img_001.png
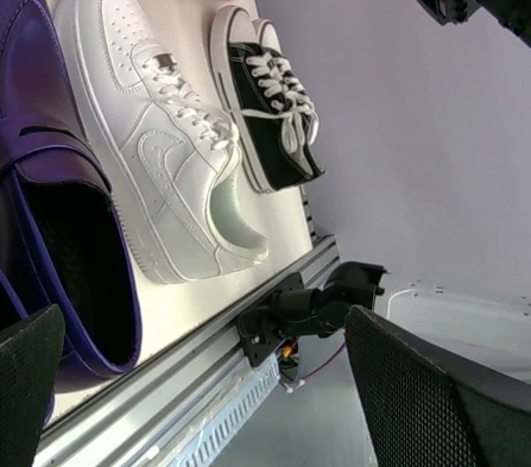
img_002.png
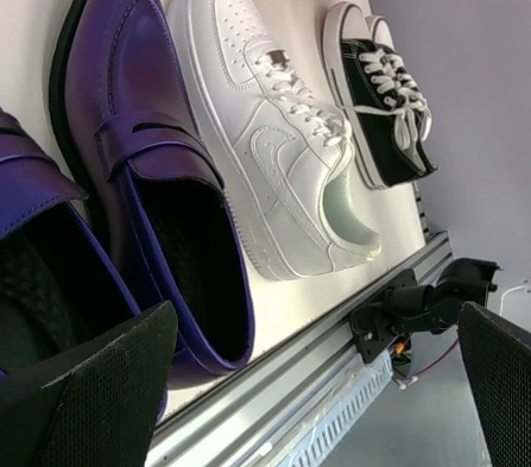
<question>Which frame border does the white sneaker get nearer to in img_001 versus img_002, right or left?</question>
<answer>Left</answer>
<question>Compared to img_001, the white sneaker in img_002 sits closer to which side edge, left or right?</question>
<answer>Right</answer>
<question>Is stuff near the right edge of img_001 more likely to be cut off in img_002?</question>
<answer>Yes</answer>
